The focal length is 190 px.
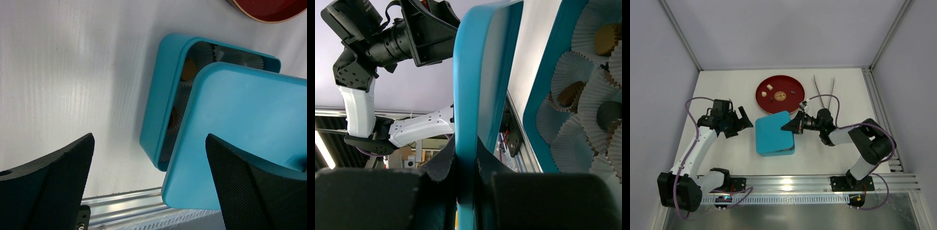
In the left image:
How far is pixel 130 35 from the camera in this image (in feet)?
0.744

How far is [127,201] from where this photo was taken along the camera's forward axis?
1.156 feet

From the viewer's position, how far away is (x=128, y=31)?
22.4cm

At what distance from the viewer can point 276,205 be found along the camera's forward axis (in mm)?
68

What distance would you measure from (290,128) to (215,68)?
0.356 feet

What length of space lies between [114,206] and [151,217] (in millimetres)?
106

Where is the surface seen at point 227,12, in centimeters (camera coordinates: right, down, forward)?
(10.7, -15.1, 27.0)

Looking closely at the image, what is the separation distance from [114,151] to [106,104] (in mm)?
79

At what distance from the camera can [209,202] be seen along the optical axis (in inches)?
9.17

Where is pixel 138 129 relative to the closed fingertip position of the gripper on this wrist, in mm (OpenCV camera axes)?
(-20, 3, 144)

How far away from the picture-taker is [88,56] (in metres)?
0.217

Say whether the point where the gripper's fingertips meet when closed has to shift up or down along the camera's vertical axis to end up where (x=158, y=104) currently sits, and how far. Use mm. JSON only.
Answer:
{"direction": "up", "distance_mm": 33}

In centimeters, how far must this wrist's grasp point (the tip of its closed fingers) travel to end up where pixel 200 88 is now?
6.4

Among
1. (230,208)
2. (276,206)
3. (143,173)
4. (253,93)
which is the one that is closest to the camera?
(276,206)

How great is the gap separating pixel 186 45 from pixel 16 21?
6.62 inches

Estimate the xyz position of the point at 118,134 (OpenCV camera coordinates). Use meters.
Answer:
(-0.053, 0.027, 0.280)

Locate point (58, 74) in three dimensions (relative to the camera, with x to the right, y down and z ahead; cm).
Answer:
(-10.8, -4.8, 21.1)

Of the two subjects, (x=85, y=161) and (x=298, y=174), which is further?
(x=85, y=161)

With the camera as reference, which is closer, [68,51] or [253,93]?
[253,93]

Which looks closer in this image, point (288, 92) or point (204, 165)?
point (288, 92)

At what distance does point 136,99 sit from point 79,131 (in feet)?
0.292

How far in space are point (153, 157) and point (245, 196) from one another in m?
0.177

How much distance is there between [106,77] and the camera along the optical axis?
9.31 inches

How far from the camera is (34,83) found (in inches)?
8.05

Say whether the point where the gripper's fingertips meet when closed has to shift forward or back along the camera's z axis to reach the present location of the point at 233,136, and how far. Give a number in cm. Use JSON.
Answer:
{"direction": "forward", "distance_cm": 4.1}

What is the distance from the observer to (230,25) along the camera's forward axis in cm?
28.2

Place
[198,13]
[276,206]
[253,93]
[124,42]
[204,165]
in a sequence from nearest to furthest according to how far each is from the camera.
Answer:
[276,206] < [253,93] < [204,165] < [124,42] < [198,13]
